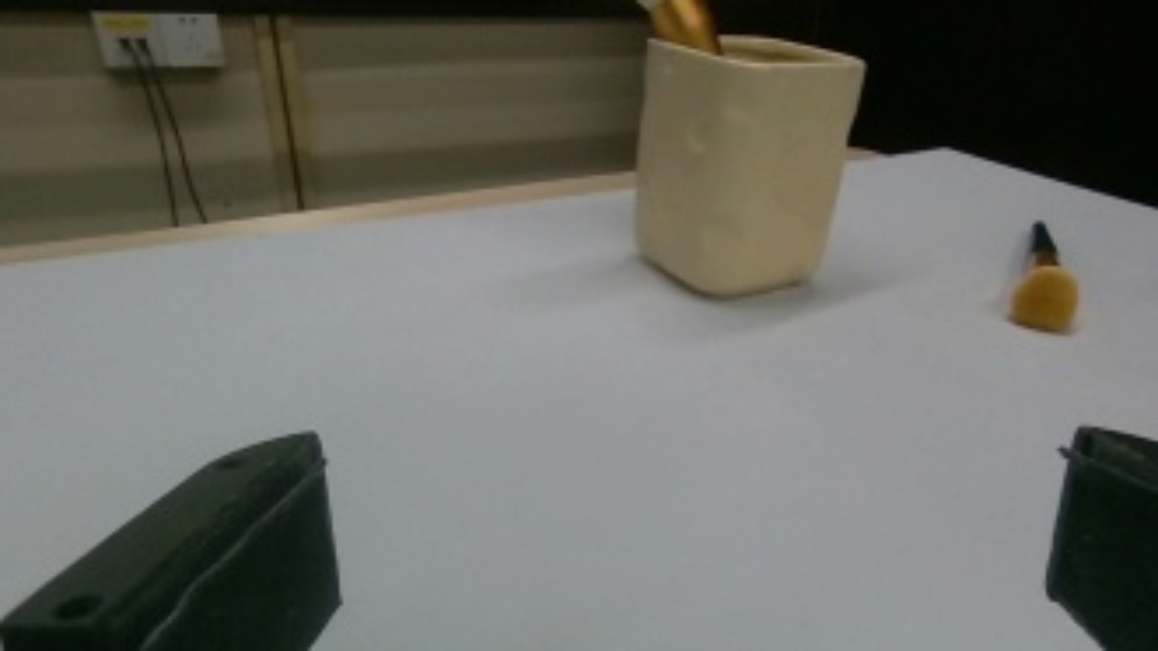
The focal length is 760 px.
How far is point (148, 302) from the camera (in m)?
0.328
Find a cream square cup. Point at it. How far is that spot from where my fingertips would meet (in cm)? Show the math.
Where the fingertips would meet: at (681, 461), depth ≈ 11.4 cm
Cream square cup: at (746, 110), depth ≈ 32.0 cm
Forward = object depth - fingertip depth = 32.0 - 11.4 = 20.6 cm
Right of the fingertips ≈ 4.5 cm
Down from the fingertips ≈ -13.4 cm
Total distance = sqrt(forward^2 + right^2 + down^2) = sqrt(20.6^2 + 4.5^2 + (-13.4)^2) = 25.0 cm
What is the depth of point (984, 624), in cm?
20.9
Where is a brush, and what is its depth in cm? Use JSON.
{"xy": [1044, 295], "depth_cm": 36.9}
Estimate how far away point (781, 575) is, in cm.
22.0
